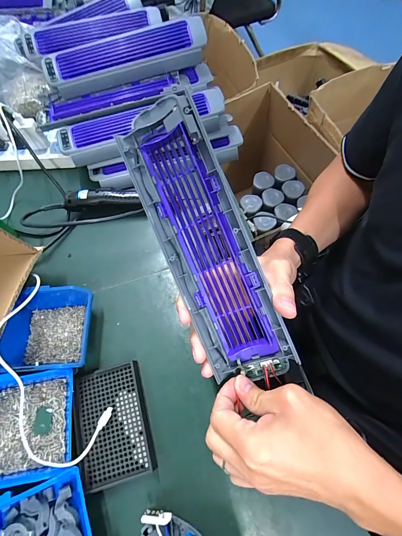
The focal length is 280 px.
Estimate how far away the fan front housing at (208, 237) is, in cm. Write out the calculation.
Edge pixels: (152, 104), (266, 377)
Actual span ≈ 29.0 cm
Apparent span = √((266 − 152)² + (377 − 104)²) = 296 px
Depth = focal length × actual span / apparent span = 280 × 29.0 / 296 = 27.4 cm
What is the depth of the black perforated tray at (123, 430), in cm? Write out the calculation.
Edge pixels: (99, 370), (120, 482)
Actual span ≈ 15.1 cm
Apparent span = √((120 − 99)² + (482 − 370)²) = 114 px
Depth = focal length × actual span / apparent span = 280 × 15.1 / 114 = 37.1 cm
